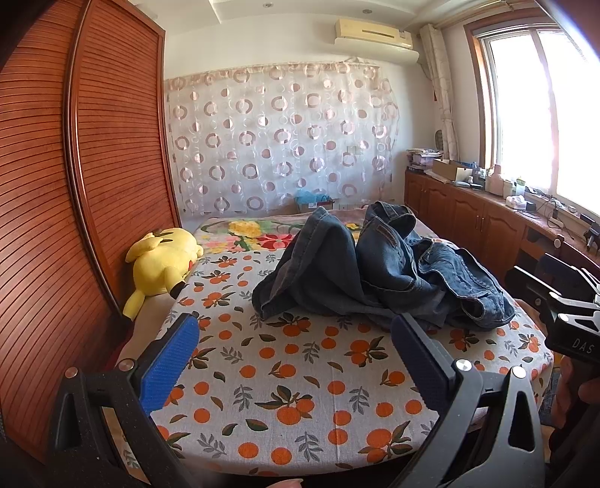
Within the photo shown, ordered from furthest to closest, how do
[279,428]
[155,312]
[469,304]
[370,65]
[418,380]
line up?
[370,65]
[155,312]
[469,304]
[279,428]
[418,380]

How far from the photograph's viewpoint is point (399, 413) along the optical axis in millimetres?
186

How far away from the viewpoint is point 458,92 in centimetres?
138.1

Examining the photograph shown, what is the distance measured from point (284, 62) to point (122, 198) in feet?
5.997

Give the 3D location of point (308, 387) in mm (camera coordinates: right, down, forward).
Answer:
(15, 157, 235)

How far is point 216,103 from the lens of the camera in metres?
1.671

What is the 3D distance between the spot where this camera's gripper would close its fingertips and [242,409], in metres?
0.171

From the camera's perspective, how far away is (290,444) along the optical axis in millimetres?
171

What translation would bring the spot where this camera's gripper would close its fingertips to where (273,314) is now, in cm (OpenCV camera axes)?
(-3.2, 6.3, 22.0)

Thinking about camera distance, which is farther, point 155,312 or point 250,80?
point 250,80

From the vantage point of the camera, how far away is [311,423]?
0.632 ft

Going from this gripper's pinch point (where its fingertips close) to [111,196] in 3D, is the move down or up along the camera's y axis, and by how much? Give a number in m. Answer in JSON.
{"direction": "up", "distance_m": 0.235}

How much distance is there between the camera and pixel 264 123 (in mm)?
1815

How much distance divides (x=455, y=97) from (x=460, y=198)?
1.129 meters

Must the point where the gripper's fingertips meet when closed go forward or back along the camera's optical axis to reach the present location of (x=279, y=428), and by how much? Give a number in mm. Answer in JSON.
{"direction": "forward", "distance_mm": 58}

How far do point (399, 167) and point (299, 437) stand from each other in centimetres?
239.9

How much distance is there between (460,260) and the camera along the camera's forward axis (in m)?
0.310

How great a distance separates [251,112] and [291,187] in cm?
79.8

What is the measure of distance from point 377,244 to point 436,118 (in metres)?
2.465

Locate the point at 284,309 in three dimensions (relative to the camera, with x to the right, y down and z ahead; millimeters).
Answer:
(-16, 90, 356)

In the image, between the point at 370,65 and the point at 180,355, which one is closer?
the point at 180,355

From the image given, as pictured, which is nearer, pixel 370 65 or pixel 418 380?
pixel 418 380

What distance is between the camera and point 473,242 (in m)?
1.297

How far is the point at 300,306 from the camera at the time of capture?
1.201ft

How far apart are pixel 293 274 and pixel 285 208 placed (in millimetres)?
1948

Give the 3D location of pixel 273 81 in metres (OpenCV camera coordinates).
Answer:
(-0.192, -1.514, 1.641)

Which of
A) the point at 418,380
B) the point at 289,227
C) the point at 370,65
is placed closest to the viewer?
the point at 418,380
